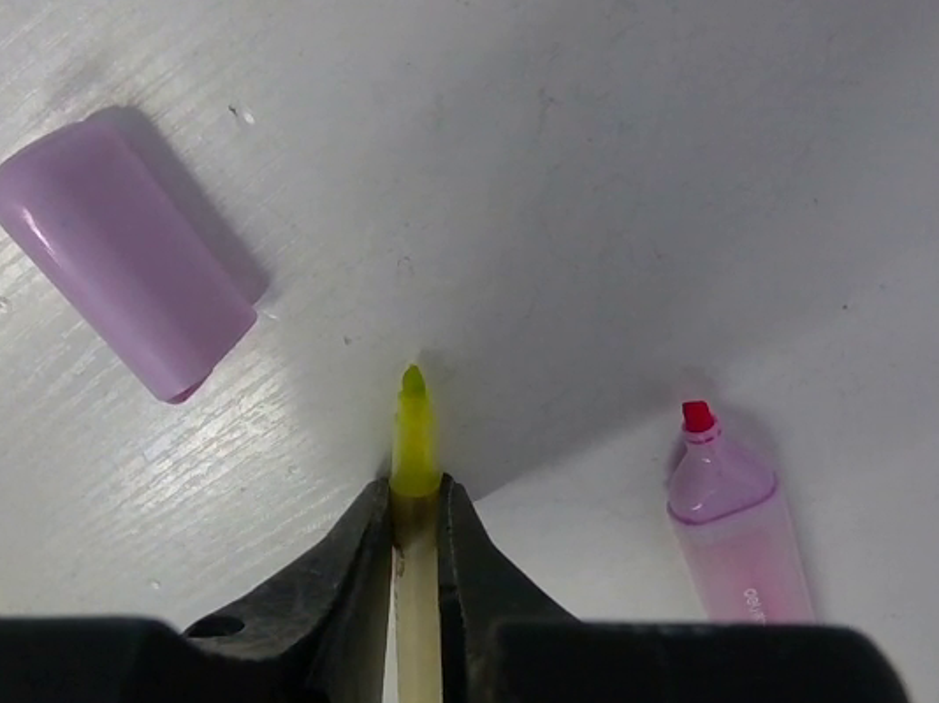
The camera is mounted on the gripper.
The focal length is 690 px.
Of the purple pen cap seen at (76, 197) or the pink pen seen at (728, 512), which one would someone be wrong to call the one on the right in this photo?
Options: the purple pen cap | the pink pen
the purple pen cap

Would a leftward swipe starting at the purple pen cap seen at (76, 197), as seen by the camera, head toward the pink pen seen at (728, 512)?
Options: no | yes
no

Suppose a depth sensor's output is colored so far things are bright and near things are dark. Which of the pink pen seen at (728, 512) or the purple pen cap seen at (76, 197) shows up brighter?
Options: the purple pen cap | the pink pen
the pink pen

